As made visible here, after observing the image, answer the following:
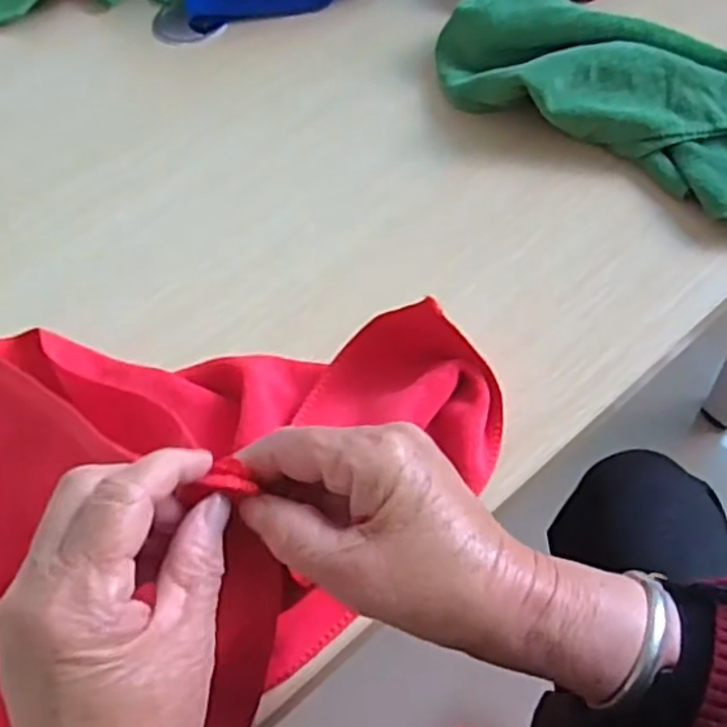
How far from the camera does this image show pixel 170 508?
296mm

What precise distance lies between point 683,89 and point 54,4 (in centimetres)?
57.6

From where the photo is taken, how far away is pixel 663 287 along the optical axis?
465mm

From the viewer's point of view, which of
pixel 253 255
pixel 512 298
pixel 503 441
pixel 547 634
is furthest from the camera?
pixel 253 255

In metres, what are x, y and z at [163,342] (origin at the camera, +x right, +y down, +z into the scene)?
(-0.125, -0.013, 0.498)

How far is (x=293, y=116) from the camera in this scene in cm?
60.3

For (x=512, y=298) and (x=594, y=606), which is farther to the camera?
(x=512, y=298)

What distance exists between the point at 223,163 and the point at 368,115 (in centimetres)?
11.7

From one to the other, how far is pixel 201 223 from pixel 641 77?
333 mm

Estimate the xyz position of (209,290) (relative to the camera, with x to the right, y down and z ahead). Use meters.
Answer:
(-0.102, -0.049, 0.523)

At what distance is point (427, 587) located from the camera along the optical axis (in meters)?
0.259

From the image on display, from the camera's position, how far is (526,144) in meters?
0.546

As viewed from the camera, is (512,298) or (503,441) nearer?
(503,441)

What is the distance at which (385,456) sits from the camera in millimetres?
267

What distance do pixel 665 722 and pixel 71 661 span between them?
0.201 metres

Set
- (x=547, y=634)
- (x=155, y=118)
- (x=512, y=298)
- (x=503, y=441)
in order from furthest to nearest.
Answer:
(x=155, y=118)
(x=512, y=298)
(x=503, y=441)
(x=547, y=634)

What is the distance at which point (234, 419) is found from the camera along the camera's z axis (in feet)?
1.431

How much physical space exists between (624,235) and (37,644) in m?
0.406

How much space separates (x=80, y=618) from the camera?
240 mm

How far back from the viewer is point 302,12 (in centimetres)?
67.9

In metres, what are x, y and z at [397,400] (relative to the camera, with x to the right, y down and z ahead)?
(0.020, 0.021, 0.425)

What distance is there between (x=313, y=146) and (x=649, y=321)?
0.938 feet

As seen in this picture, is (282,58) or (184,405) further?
(282,58)
